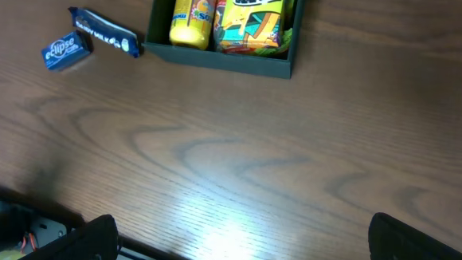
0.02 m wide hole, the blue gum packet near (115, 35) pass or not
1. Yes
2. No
2

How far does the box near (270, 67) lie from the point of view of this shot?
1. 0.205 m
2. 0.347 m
2

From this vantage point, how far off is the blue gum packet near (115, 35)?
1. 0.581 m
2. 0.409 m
2

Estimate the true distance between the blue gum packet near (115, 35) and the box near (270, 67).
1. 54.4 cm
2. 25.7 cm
2

